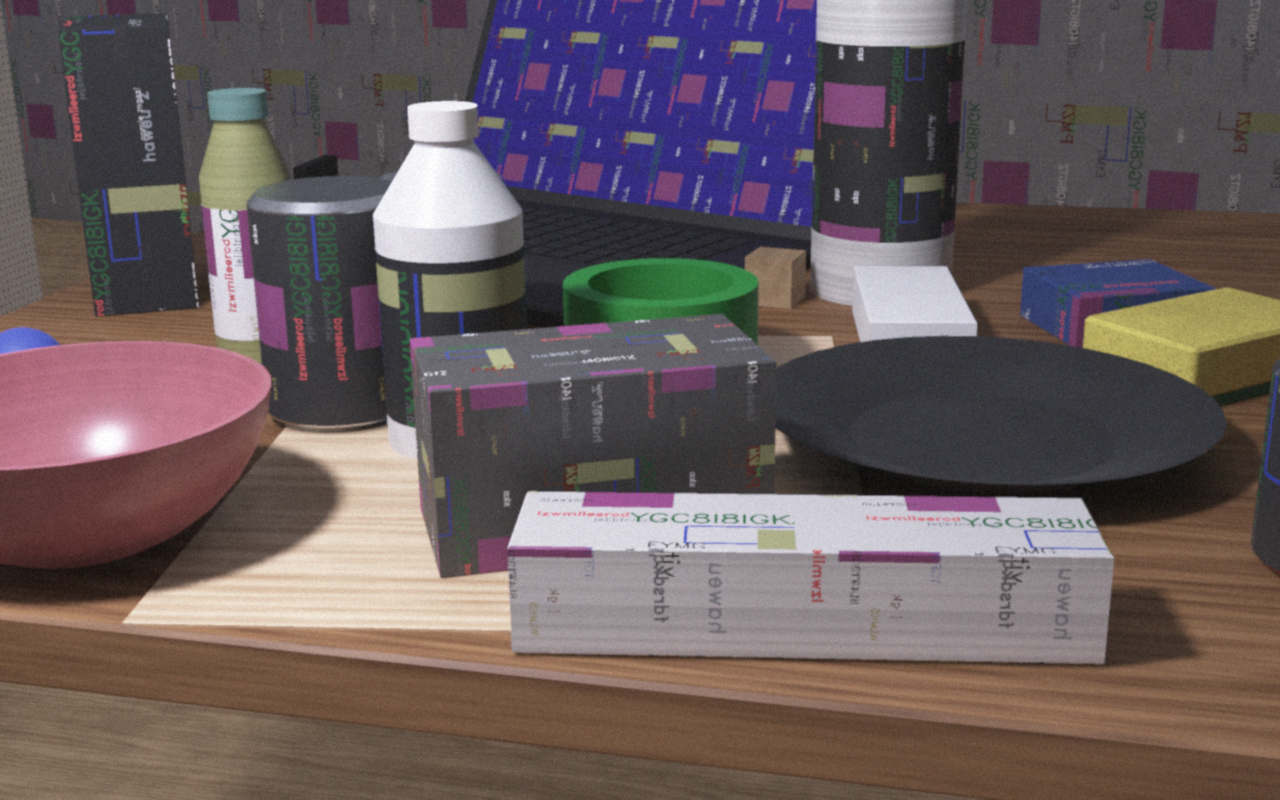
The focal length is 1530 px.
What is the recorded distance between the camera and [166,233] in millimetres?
926

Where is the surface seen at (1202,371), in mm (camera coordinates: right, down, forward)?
(268, -14, 732)

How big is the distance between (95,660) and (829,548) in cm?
26.4

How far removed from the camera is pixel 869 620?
1.647ft

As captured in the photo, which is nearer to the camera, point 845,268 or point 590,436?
point 590,436

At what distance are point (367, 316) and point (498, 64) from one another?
1.851 ft

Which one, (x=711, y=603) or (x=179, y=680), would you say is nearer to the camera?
(x=711, y=603)

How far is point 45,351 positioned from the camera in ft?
2.17

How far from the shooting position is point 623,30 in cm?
116.0

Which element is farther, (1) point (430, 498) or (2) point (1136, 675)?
(1) point (430, 498)

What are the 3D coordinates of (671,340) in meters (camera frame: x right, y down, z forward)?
(0.012, -0.023, 0.602)

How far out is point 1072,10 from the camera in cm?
334.9

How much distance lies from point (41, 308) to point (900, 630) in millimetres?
653

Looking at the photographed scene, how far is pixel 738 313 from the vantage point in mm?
769

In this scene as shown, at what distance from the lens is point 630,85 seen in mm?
1148

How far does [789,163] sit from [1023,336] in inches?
10.24

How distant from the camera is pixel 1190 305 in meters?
0.80
